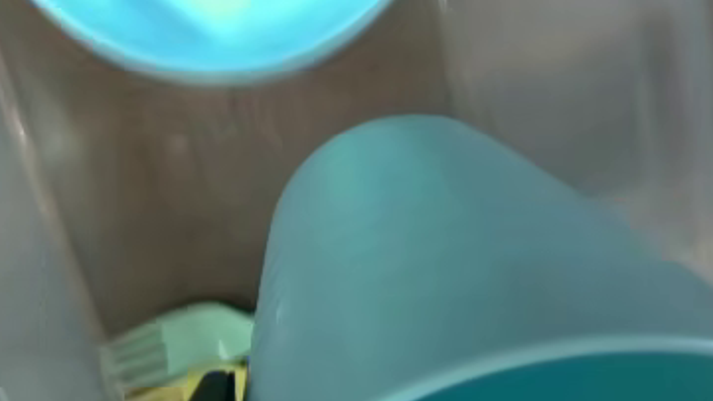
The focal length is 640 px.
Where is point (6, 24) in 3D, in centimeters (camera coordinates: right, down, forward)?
(-11.7, -5.9, 19.7)

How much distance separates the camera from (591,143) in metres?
0.271

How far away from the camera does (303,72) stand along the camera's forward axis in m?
0.231

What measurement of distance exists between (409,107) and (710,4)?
0.423 feet

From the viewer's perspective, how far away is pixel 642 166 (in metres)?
0.280

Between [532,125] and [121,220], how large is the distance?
0.527 ft

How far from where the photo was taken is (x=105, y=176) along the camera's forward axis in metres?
0.218

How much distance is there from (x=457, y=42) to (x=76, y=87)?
0.458ft

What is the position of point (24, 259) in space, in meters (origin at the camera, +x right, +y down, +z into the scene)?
(-0.119, 0.022, 0.215)

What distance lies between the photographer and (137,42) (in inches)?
6.41

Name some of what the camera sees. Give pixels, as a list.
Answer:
- teal cup [510,334]

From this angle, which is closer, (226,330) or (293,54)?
(293,54)

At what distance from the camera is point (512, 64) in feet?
0.833

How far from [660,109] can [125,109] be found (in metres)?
0.210

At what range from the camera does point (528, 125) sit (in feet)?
0.856

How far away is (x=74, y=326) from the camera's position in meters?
0.225

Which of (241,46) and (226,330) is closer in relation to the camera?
(241,46)

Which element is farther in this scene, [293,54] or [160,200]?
[160,200]
